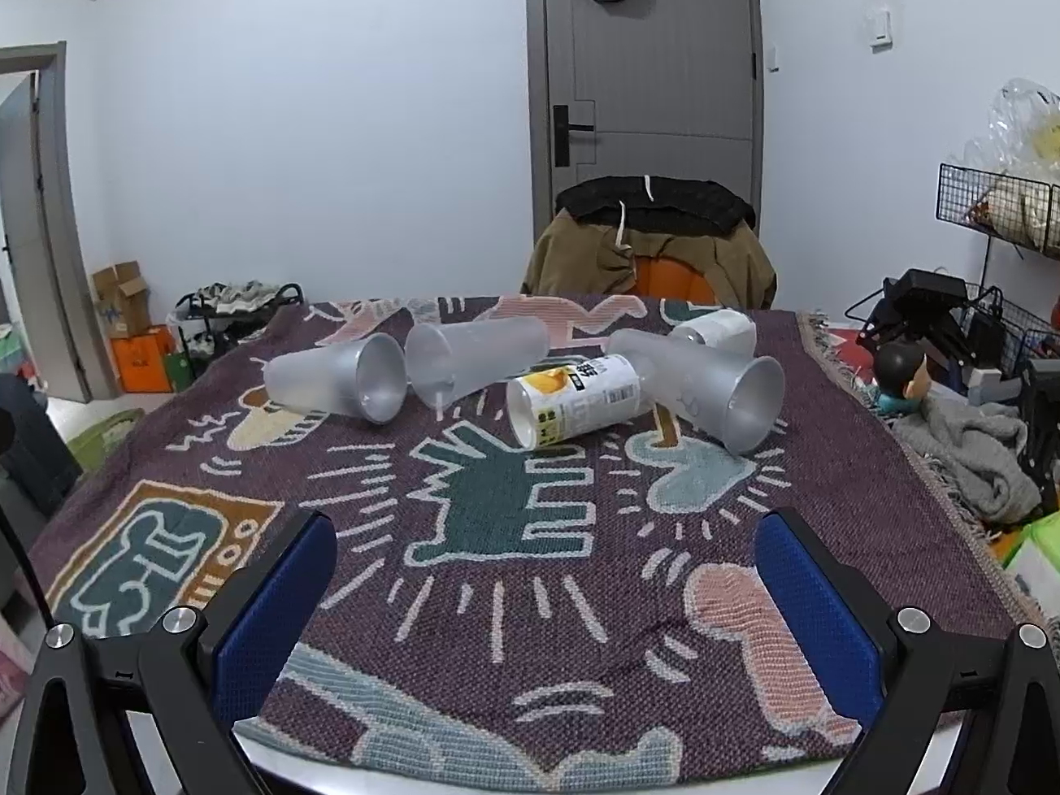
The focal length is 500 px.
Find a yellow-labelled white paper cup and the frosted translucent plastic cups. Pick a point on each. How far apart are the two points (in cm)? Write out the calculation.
Yellow-labelled white paper cup: at (576, 399), depth ≈ 41.2 cm
Frosted translucent plastic cups: at (336, 384), depth ≈ 44.6 cm
Offset across the image ≈ 22.4 cm
Depth offset = 44.6 − 41.2 = 3.4 cm
Distance = √(offset across the image² + depth offset²) = √(22.4² + 3.4²) = 22.7 cm
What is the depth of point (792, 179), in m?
1.456
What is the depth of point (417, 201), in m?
1.836
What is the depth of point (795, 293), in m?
1.521
